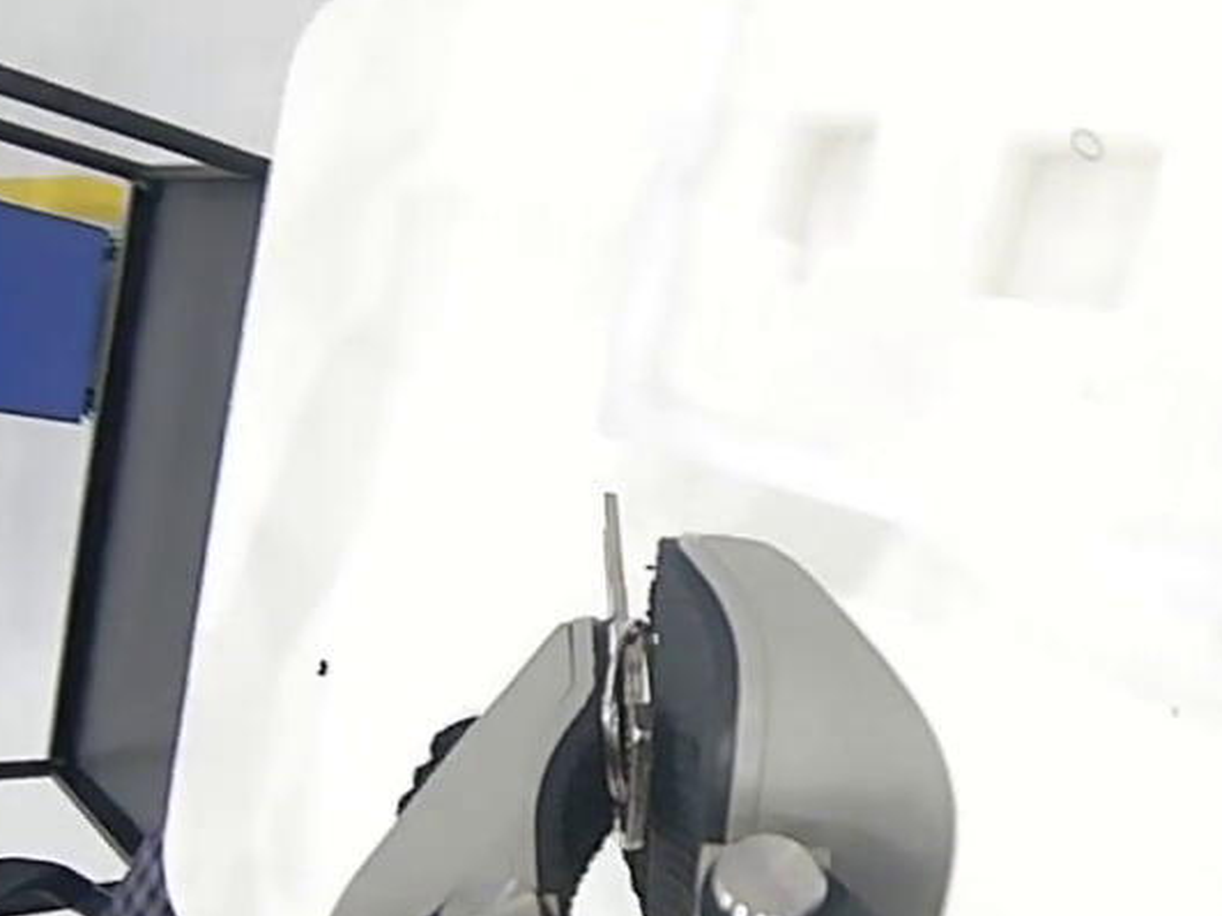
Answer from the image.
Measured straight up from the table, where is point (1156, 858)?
0.0 cm

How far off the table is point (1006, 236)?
2.7 cm

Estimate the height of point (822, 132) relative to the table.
2.8 cm

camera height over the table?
35.1 cm

